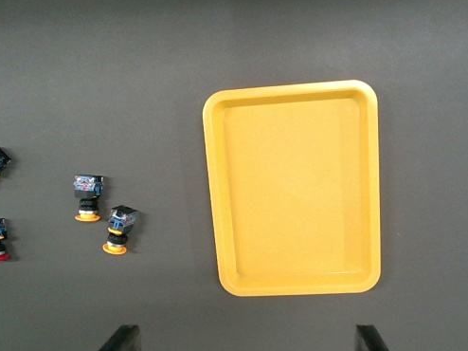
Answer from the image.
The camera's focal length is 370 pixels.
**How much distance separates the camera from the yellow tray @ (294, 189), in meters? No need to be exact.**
0.60 meters

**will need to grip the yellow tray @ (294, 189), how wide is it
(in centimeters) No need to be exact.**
27 centimeters

